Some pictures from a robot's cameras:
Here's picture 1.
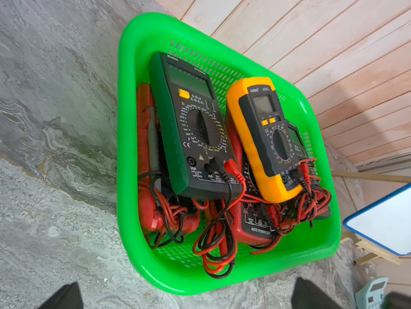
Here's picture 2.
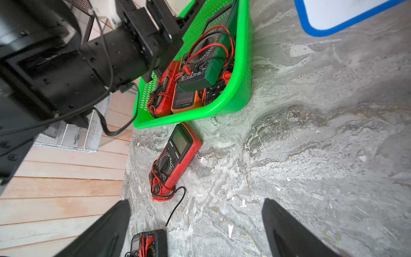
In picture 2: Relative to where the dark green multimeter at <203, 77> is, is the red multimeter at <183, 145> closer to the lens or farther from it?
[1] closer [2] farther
[2]
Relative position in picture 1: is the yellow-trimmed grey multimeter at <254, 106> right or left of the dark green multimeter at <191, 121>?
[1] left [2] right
[2]
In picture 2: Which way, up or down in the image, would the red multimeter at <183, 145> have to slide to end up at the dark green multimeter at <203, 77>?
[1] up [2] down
[1]
